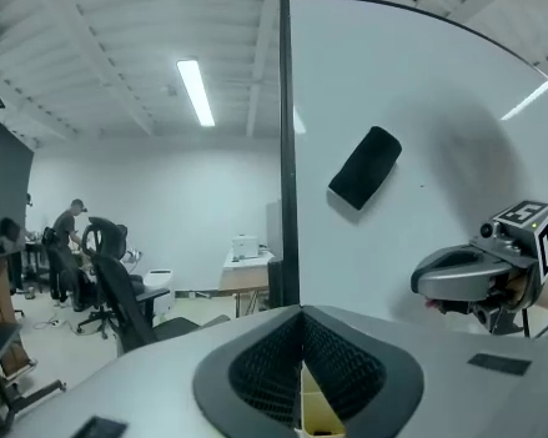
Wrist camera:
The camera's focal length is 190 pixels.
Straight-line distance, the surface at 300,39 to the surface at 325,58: 0.068 metres.
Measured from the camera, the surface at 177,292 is 2.910 metres away.
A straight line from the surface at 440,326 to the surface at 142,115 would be 3.729 metres long.
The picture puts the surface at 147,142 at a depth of 2.936 metres.
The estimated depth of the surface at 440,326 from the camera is 0.218 metres.
